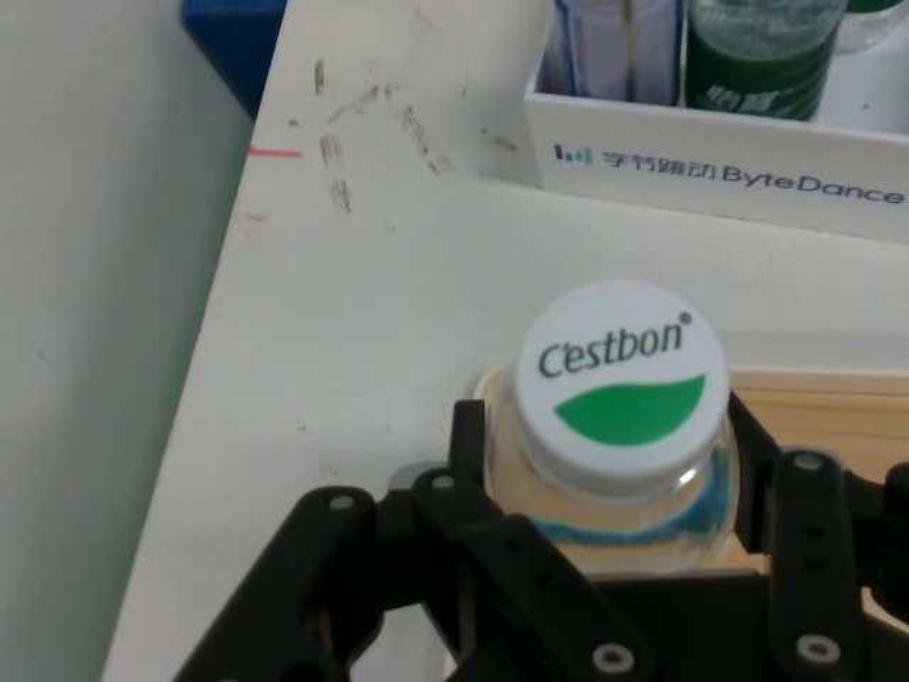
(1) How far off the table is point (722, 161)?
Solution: 4.7 centimeters
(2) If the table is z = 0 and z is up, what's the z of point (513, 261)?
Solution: 0.0 centimeters
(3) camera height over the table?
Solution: 38.6 centimeters
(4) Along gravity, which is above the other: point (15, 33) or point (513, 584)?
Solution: Point (513, 584)
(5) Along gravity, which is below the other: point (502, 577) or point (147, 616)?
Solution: Point (147, 616)
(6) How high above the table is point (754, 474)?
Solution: 22.4 centimeters
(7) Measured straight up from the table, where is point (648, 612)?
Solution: 26.9 centimeters
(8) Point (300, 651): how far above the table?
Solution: 28.4 centimeters
